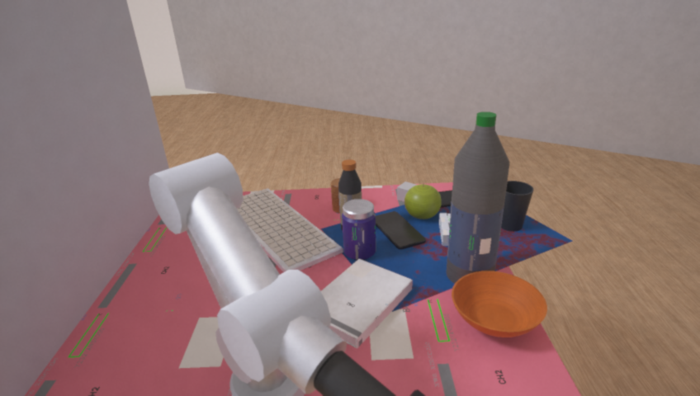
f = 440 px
Query: Can you see whether the keyboard near (286, 232) or the book near (363, 299) is farther from the camera?
Result: the keyboard
Query: Which is the more distant of pixel (509, 275) and pixel (310, 252)?
Result: It would be pixel (310, 252).
Query: Give me the range from the camera to the phone near (399, 230). Answer in m.
Result: Depth: 0.967 m.
Query: Taking depth into account, what's the distance between the phone near (399, 230) and the keyboard near (286, 232), in m?
Result: approx 0.248 m
Query: Between pixel (314, 349) and the jar near (359, 228), which is nearer the lens?
Result: Pixel (314, 349) is closer to the camera.
Query: How far apart, point to point, are the book near (363, 299) and the jar near (359, 228), in m?
Result: Around 0.150 m.
